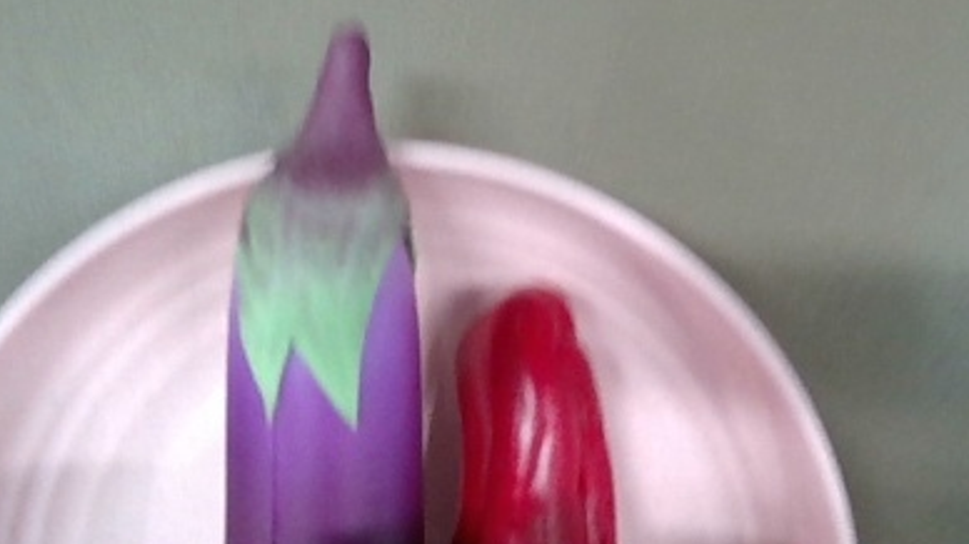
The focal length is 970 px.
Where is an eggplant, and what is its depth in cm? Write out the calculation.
Location: (325, 487)
Opposite edges: (228, 444), (420, 444)
Size in pixels = 420 - 228 = 192 px
Real size ≈ 3.4 cm
Depth = focal length × real size / size in pixels = 970 × 3.4 / 192 = 17.2 cm
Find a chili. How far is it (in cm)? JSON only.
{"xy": [540, 512], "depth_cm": 18.8}
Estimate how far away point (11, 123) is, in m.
0.216
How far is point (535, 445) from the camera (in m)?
0.191
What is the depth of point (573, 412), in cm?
19.4
